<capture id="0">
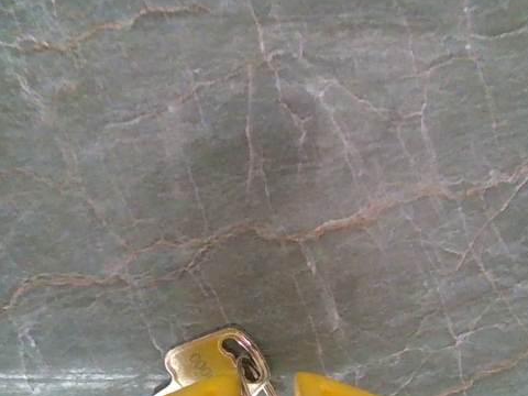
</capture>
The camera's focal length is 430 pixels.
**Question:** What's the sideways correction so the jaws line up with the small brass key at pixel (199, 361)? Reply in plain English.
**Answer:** The lateral shift required before the jaws line up with the small brass key at pixel (199, 361) is 1.7 cm left.

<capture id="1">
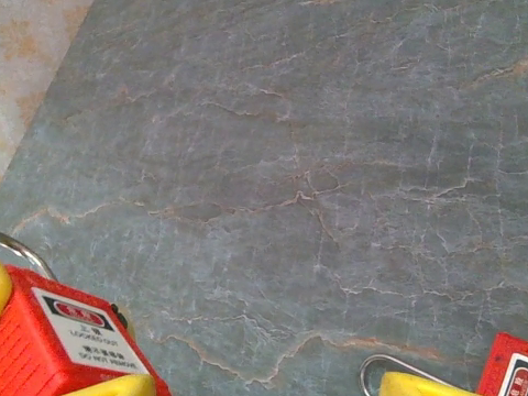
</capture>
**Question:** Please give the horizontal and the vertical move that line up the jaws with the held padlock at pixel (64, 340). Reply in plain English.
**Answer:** Relative to where the gripper currently aims, the held padlock at pixel (64, 340) lies 4.8 cm left and 0.6 cm up.

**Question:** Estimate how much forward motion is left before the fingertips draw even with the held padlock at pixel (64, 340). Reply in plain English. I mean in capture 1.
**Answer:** The approach-axis offset between the TCP and the held padlock at pixel (64, 340) is 1.0 cm.

